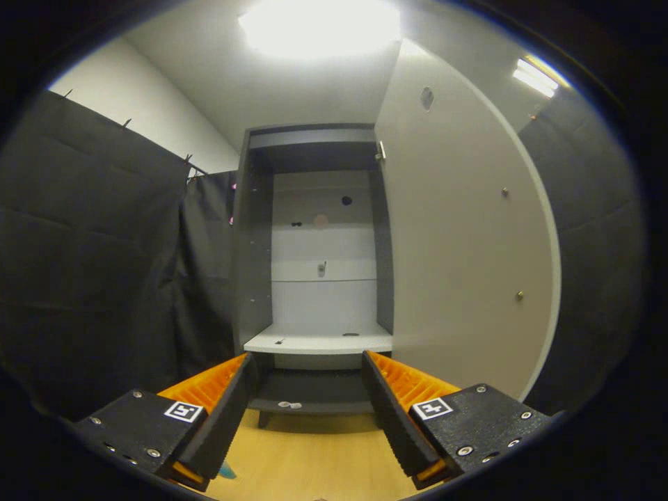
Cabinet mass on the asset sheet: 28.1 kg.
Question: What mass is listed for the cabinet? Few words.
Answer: 28.1 kg

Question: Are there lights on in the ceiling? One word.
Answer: Yes

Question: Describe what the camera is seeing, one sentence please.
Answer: A wide-angle gripper view of a tall grey cabinet with its door open, dark curtains on both sides and two orange-and-black gripper fingers in the foreground.

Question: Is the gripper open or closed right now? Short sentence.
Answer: The gripper is open.

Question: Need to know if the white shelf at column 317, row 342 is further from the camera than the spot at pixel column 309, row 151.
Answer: no

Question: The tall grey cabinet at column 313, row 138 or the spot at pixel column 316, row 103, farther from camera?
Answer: spot at pixel column 316, row 103

